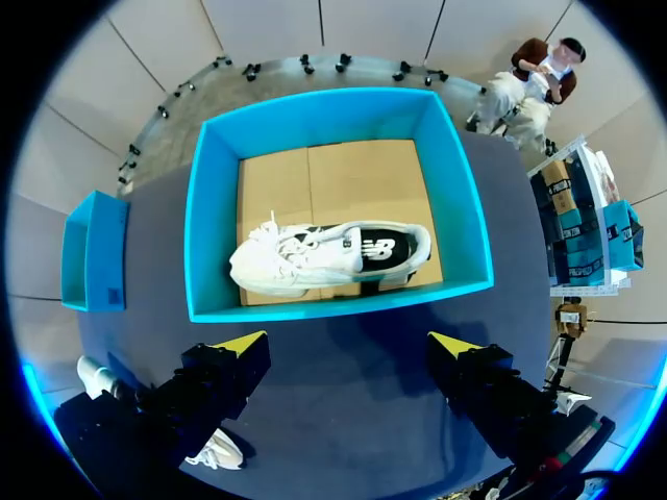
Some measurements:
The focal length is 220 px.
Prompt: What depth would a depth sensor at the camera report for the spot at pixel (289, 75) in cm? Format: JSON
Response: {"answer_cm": 133.3}

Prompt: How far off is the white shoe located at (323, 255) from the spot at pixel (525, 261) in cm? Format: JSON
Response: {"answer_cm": 43.1}

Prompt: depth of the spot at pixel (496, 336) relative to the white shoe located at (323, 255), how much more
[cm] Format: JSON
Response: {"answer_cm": 8.7}

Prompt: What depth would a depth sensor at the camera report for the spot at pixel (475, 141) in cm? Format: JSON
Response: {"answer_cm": 39.8}

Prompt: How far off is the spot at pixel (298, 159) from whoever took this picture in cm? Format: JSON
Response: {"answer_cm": 37.8}

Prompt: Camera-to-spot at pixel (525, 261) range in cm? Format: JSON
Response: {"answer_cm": 36.4}

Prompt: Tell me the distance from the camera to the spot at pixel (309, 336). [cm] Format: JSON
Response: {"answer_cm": 34.6}

